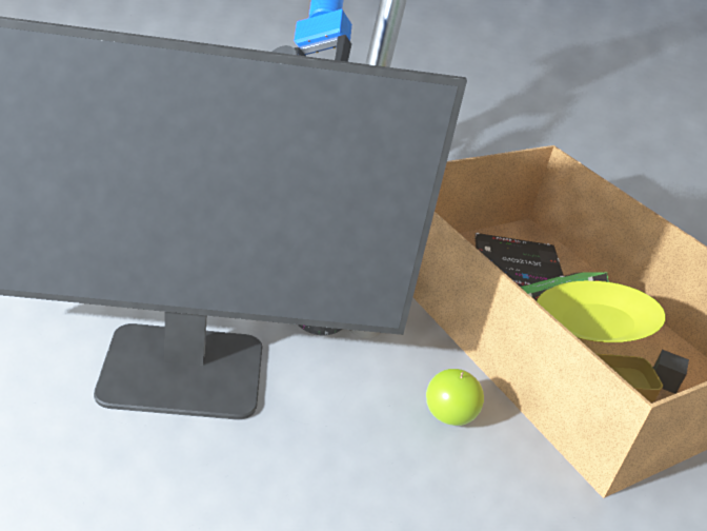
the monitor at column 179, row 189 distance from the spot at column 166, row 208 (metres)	0.032
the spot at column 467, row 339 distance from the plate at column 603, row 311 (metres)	0.211
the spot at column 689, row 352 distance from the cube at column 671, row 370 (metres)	0.137
